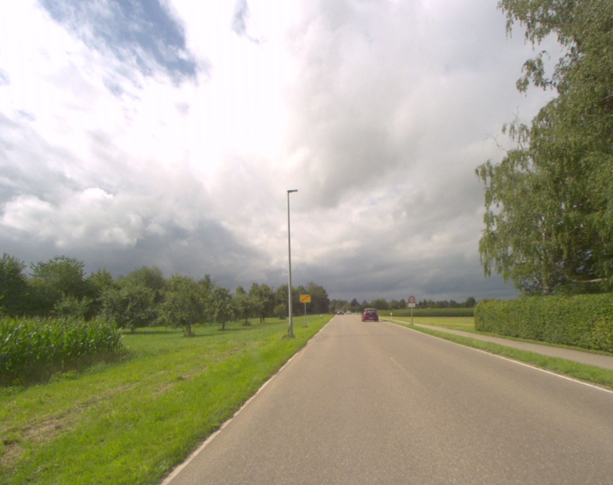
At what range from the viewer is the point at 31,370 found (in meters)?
11.0

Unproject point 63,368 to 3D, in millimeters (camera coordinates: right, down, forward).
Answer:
(-7971, 4239, 12165)

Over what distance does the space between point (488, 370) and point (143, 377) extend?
9439mm

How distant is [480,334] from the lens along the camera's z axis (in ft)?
80.3

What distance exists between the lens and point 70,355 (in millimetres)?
12638

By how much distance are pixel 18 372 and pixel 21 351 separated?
0.60 metres

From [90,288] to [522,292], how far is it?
196ft

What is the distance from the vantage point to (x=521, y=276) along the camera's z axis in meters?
23.3

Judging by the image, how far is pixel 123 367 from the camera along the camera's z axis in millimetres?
12826

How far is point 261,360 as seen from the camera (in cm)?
1195

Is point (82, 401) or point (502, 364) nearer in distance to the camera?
point (82, 401)

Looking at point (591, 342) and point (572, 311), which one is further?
point (572, 311)

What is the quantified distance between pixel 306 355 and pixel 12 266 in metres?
52.2

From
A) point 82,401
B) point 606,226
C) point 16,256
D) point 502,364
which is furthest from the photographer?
point 16,256

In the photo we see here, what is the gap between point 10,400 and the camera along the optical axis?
8.32 meters

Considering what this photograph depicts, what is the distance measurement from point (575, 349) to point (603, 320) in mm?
2313

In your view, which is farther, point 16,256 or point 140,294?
point 16,256

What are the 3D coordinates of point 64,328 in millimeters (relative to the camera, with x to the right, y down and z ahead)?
(-8728, 3255, 13694)

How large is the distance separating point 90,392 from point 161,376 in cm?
189

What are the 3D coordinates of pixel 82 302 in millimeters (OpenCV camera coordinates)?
(-28370, 8047, 48625)

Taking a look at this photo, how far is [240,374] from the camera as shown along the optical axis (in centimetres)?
924

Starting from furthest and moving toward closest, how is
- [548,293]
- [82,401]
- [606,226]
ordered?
1. [548,293]
2. [606,226]
3. [82,401]

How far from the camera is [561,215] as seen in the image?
15.0 metres
